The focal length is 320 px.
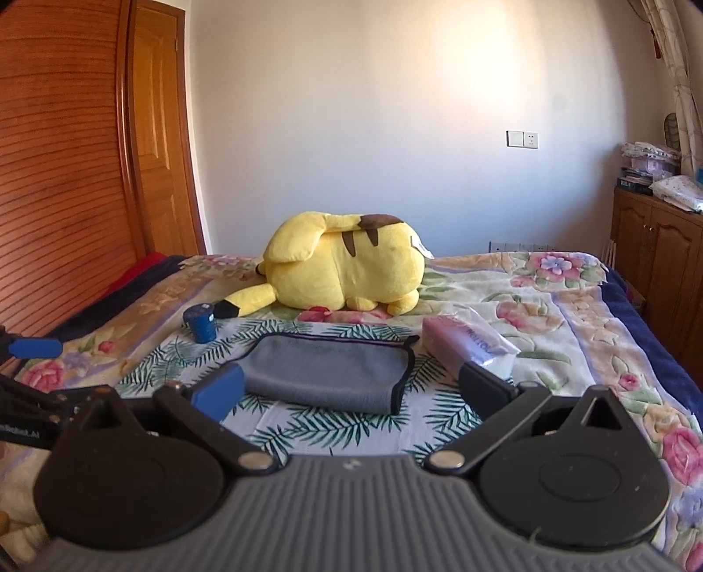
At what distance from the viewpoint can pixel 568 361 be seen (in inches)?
19.13

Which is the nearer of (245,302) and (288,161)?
(245,302)

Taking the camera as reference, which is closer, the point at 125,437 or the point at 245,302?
the point at 125,437

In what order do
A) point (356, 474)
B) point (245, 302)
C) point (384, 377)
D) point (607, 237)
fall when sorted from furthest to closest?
1. point (607, 237)
2. point (245, 302)
3. point (384, 377)
4. point (356, 474)

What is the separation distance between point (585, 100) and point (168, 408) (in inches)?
75.54

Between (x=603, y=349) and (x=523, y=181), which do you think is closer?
(x=603, y=349)

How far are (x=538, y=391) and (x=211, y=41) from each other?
7.341 feet

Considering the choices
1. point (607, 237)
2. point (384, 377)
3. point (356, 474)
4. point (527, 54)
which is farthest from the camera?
point (607, 237)

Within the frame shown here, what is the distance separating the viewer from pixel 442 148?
4.806ft

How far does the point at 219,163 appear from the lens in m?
1.752

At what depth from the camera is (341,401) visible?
1.392 feet

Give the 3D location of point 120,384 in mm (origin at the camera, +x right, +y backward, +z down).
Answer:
(-432, -472, 178)

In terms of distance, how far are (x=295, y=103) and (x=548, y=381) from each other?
5.524 feet

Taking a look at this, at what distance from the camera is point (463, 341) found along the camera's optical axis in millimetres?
463

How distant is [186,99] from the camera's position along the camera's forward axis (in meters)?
1.565

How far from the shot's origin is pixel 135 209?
0.861m

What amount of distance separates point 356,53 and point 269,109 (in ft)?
1.847

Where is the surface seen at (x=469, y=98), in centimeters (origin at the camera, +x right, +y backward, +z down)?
(57.3, -132.6, -92.7)

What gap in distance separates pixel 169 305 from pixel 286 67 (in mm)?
1418

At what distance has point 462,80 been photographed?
1.296 metres

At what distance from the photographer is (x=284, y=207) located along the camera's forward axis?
1.780 m

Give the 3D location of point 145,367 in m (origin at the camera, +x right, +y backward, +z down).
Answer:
(-0.397, -0.520, 0.152)

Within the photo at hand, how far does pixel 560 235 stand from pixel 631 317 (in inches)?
41.42
